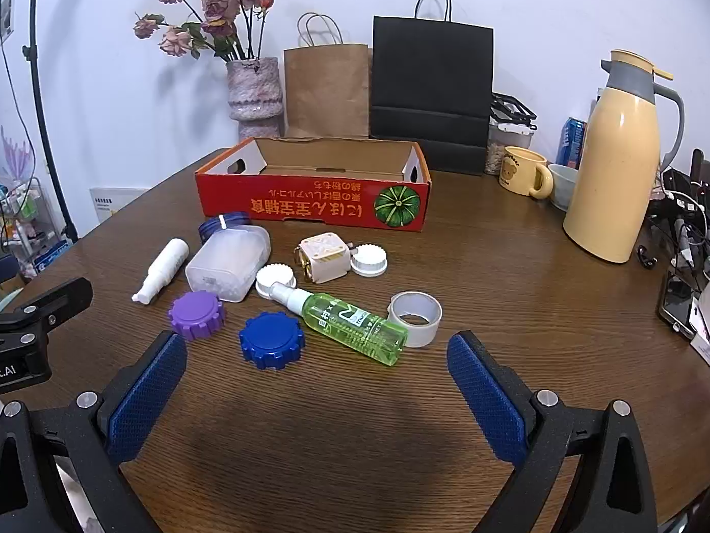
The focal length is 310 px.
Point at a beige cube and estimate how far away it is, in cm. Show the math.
Location: (324, 258)
Edges: (318, 234), (333, 279)
Apparent span = √((333 - 318)² + (279 - 234)²) = 47 px
Actual span ≈ 5.0 cm
Distance = focal length × actual span / apparent span = 310 × 5.0 / 47 = 33.0 cm
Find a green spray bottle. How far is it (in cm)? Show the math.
Location: (352, 326)
Edges: (328, 335), (344, 301)
Apparent span = √((344 - 328)² + (335 - 301)²) = 38 px
Actual span ≈ 3.1 cm
Distance = focal length × actual span / apparent span = 310 × 3.1 / 38 = 25.3 cm
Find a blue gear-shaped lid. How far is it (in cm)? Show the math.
Location: (270, 339)
Edges: (239, 340), (304, 340)
Apparent span = 304 - 239 = 65 px
Actual span ≈ 5.3 cm
Distance = focal length × actual span / apparent span = 310 × 5.3 / 65 = 25.3 cm
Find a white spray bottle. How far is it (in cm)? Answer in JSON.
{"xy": [163, 268], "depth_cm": 31.0}
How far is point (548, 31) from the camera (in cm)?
46.9
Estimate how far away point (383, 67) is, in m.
0.557
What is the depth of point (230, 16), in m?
0.494
